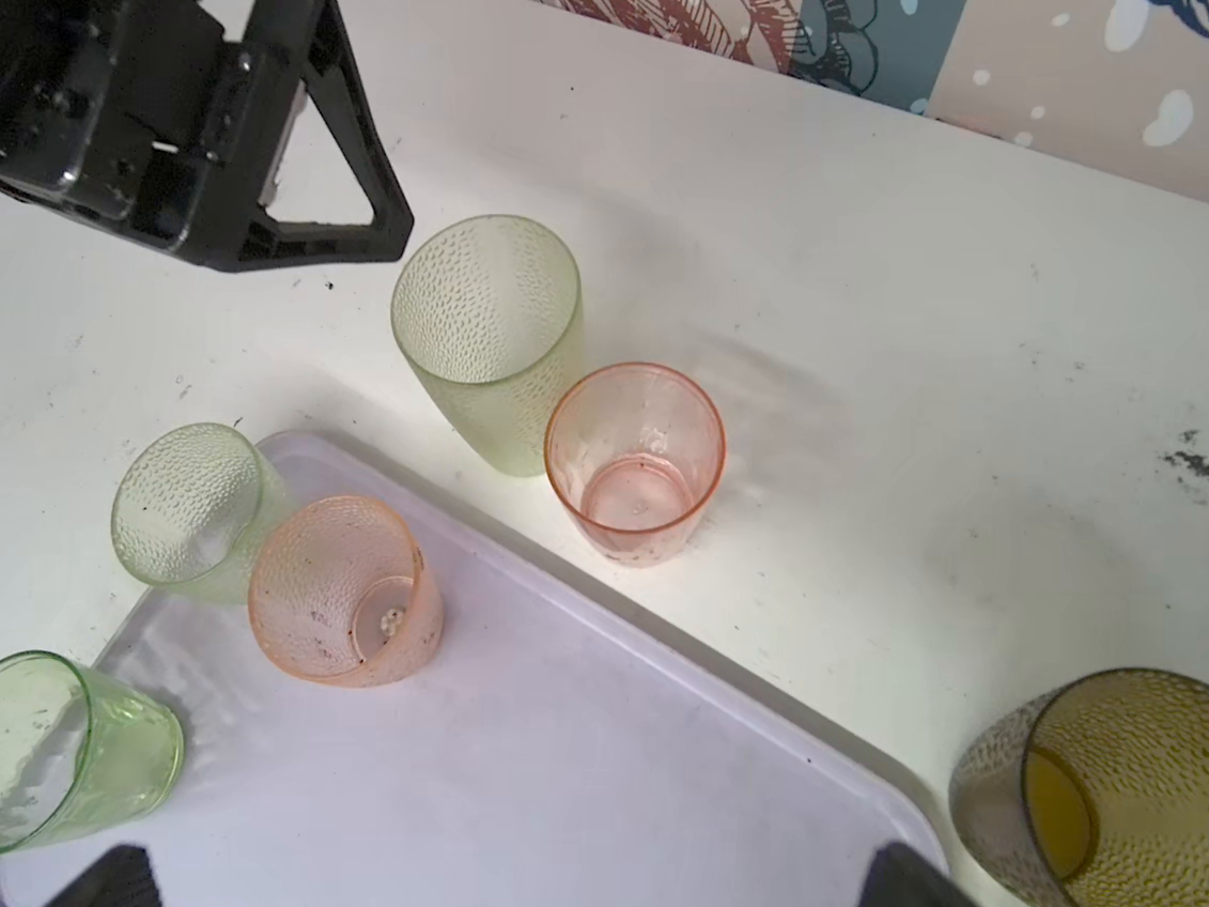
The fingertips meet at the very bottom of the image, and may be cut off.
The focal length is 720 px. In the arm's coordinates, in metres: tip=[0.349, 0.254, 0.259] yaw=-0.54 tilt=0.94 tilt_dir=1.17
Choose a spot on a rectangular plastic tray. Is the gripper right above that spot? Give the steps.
Rectangular plastic tray: at (509, 877)
Going straight down, the gripper lands at: (615, 854)
Error right in the picture: about -0.046 m
Error up in the picture: about -0.008 m
Picture right, in the arm's axes = (cos(yaw), sin(yaw)) = (cos(-0.54), sin(-0.54)) = (0.858, -0.514)
Picture up, in the arm's axes = (-sin(yaw), cos(yaw)) = (0.514, 0.858)
Move = error right * picture right + error up * picture up = -0.046 * (0.858, -0.514) + (-0.008) * (0.514, 0.858) = (-0.044, 0.017) m
Goal = tip + move = (0.349, 0.254) + (-0.044, 0.017) = (0.305, 0.271) m
Distance to move = sqrt((-0.044)^2 + 0.017^2) = 0.047 m
Lined up (within 0.02 m)? 0.047 >= 0.02, so no
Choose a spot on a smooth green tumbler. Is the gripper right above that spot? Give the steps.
Smooth green tumbler: at (17, 784)
Going straight down, the gripper lands at: (615, 854)
Error right in the picture: about -0.271 m
Error up in the picture: about 0.030 m
Picture right, in the arm's axes = (cos(yaw), sin(yaw)) = (cos(-0.54), sin(-0.54)) = (0.858, -0.514)
Picture up, in the arm's axes = (-sin(yaw), cos(yaw)) = (0.514, 0.858)
Move = error right * picture right + error up * picture up = -0.271 * (0.858, -0.514) + 0.030 * (0.514, 0.858) = (-0.217, 0.165) m
Goal = tip + move = (0.349, 0.254) + (-0.217, 0.165) = (0.132, 0.419) m
Distance to move = sqrt((-0.217)^2 + 0.165^2) = 0.273 m
Lined up (within 0.02 m)? 0.273 >= 0.02, so no
